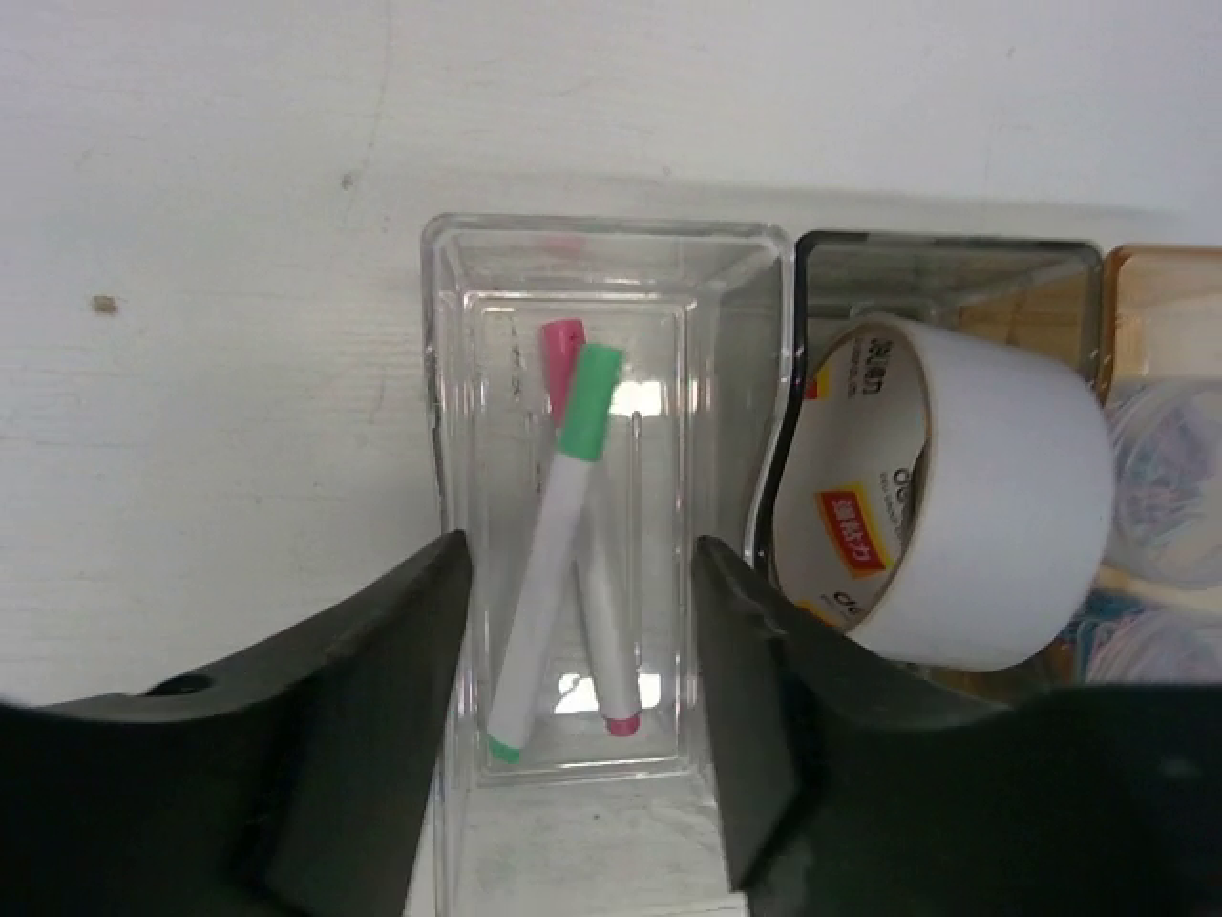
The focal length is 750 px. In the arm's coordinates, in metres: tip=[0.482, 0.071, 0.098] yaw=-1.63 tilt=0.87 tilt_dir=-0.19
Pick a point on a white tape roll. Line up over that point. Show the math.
White tape roll: at (944, 516)
Spot straight below the gripper: (552, 521)
Offset right in the image ≈ 0.074 m
Offset up in the image ≈ 0.008 m
Image right, in the arm's axes = (cos(yaw), sin(yaw)) = (cos(-1.63), sin(-1.63)) = (-0.059, -0.998)
Image up, in the arm's axes = (-sin(yaw), cos(yaw)) = (0.998, -0.059)
Move = offset right × image right + offset up × image up = 0.074 × (-0.059, -0.998) + 0.008 × (0.998, -0.059) = (0.004, -0.074) m
New position = tip + move = (0.482, 0.071) + (0.004, -0.074) = (0.486, -0.003) m
Distance to move = √(0.004² + (-0.074)²) = 0.074 m
Lined up before the move (within 0.02 m)? 0.074 ≥ 0.02, so no
